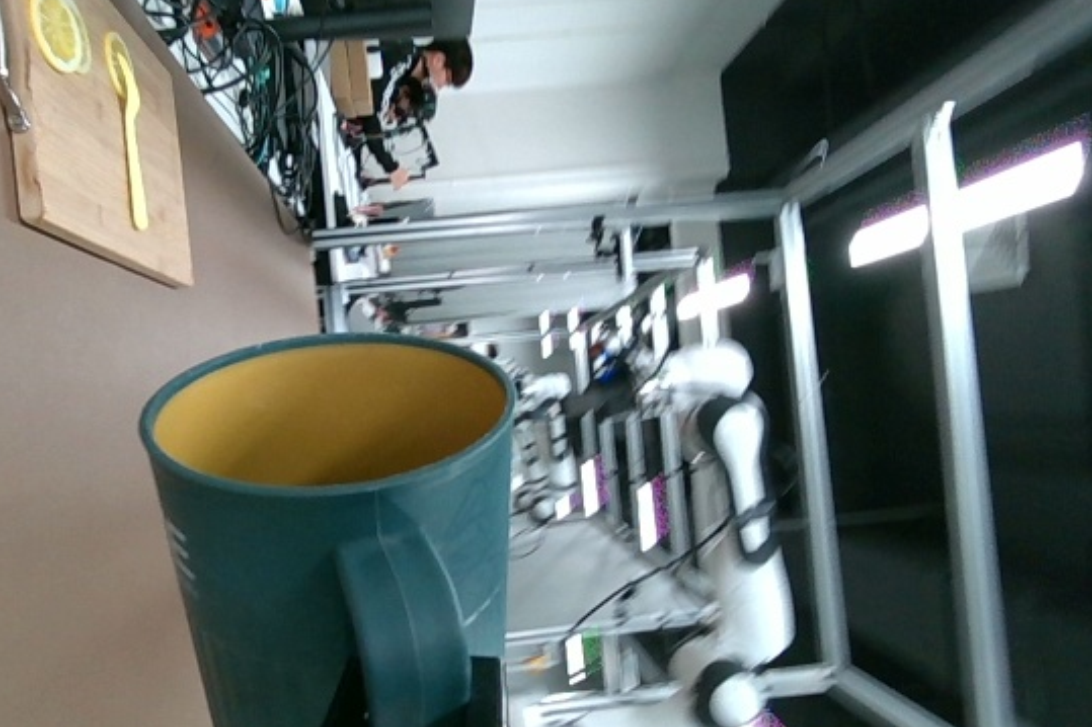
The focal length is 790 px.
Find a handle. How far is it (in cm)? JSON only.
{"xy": [400, 598], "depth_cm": 13.2}
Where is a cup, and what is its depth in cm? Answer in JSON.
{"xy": [333, 468], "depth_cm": 20.9}
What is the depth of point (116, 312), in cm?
69.8
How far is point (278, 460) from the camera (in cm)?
20.0
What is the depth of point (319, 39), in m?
1.351
